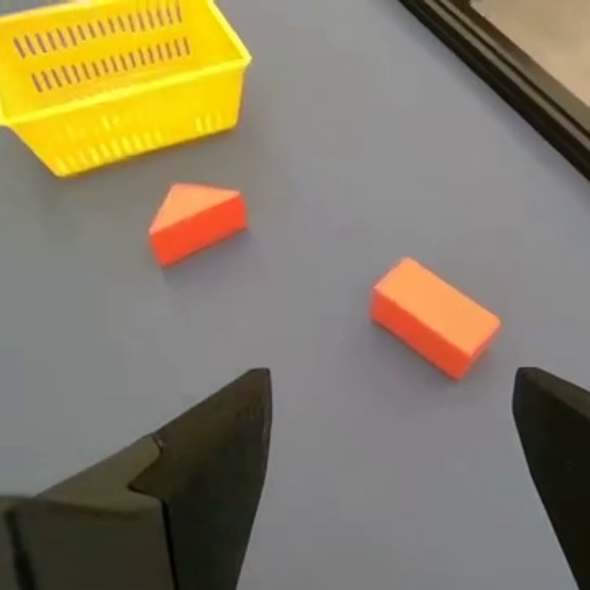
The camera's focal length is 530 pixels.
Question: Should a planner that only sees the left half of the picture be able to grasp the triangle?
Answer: yes

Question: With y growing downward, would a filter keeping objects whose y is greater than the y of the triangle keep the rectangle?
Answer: yes

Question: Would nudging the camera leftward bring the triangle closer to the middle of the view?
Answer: yes

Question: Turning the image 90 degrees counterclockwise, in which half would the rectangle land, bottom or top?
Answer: top

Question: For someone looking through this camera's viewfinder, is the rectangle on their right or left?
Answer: right

